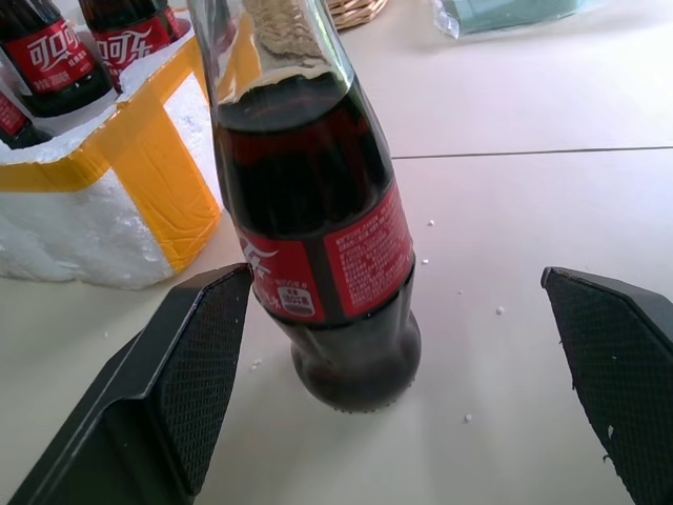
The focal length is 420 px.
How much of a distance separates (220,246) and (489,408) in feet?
0.583

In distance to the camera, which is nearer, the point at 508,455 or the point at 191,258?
the point at 508,455

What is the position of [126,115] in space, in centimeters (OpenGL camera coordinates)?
(-9.5, 6.3, -18.9)

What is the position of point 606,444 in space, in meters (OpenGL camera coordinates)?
(0.051, -0.036, -0.078)

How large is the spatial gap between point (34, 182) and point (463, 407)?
204 millimetres

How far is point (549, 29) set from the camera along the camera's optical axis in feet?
1.208

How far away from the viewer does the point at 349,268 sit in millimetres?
109

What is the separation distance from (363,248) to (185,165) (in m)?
0.161

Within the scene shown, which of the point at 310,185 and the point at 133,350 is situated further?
the point at 310,185

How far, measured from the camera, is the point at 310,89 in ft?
0.298

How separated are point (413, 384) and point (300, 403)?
5.0cm

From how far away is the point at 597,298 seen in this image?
0.265 feet

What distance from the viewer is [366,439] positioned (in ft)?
0.554

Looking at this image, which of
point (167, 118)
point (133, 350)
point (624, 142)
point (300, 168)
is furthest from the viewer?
point (624, 142)

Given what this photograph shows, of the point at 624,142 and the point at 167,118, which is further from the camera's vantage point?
the point at 624,142

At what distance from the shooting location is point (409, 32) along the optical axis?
0.412 meters

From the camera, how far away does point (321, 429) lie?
0.174m

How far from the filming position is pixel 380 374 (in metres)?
0.165

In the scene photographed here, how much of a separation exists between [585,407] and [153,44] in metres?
0.259

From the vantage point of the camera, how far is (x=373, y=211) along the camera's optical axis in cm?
10.6

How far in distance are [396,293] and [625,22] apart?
1.277ft

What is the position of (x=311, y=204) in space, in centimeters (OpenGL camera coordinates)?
(-0.5, 1.1, -9.8)

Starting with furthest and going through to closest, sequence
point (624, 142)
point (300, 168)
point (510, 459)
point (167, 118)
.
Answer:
point (624, 142)
point (167, 118)
point (510, 459)
point (300, 168)
